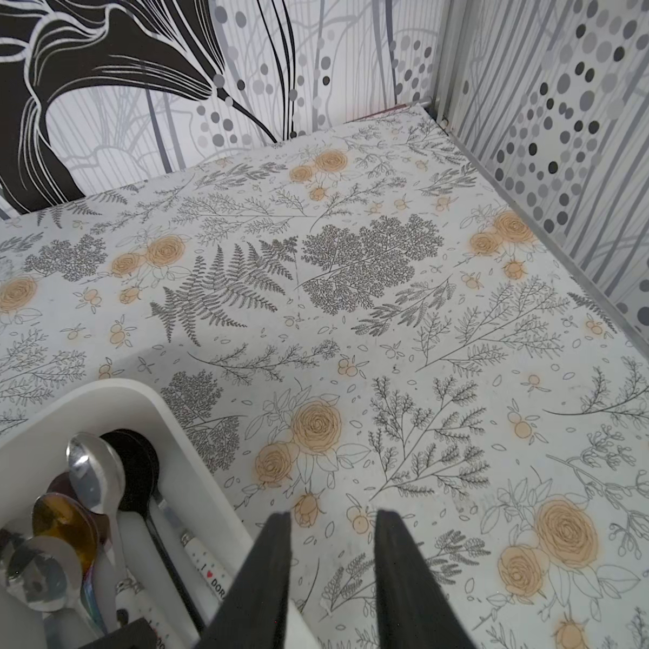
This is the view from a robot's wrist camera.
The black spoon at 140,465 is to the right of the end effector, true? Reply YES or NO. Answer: NO
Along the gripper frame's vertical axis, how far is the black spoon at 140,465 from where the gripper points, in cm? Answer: 11.2 cm down
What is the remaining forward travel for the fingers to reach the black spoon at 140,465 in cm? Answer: 12.6 cm
